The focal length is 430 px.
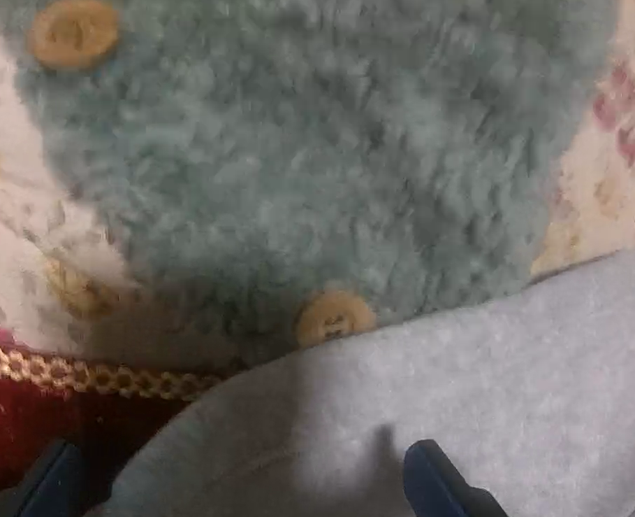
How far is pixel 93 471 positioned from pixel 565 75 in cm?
21.3

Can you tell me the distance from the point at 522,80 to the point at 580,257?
0.129m

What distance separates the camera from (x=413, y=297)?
145mm

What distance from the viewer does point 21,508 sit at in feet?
0.204

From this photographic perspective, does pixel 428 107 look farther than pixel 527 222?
No

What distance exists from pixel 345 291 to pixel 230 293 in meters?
0.037

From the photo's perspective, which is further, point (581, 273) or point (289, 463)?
point (581, 273)

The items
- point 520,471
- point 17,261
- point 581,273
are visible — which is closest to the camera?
point 17,261

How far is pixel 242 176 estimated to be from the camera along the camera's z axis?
12.4 centimetres

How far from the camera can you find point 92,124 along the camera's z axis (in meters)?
0.108

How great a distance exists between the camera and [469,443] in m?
0.138

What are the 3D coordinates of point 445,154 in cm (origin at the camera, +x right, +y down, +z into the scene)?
(4.0, -3.2, 12.7)

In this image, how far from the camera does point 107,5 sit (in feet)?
0.335

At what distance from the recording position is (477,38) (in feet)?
0.375

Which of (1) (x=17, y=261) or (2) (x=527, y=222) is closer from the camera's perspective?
(1) (x=17, y=261)

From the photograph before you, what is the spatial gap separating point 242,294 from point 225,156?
43 mm

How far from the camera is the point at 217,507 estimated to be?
11.4 centimetres

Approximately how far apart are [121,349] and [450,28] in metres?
0.149

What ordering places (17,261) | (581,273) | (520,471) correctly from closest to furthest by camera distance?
(17,261), (520,471), (581,273)

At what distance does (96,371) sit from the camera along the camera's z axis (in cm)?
13.0

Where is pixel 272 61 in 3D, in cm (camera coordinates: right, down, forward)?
(-1.1, -5.8, 11.7)

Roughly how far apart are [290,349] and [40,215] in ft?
0.305

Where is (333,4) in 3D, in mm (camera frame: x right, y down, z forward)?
(8, -75, 111)
